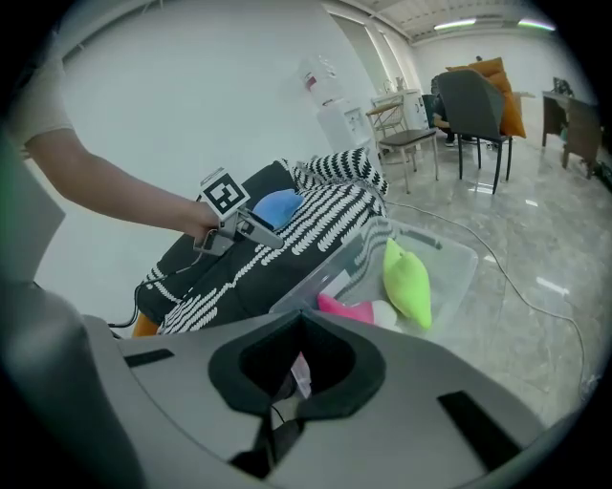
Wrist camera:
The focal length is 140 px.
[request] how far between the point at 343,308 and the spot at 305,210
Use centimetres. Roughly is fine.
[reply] Roughly 50 cm.
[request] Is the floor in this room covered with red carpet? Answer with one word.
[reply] No
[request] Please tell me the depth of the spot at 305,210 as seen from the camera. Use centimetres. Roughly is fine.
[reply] Roughly 75 cm.
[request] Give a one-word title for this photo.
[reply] Tidying
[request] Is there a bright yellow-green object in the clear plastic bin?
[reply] Yes, a bright yellow-green object is in the clear plastic bin.
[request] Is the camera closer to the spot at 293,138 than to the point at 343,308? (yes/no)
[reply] No.
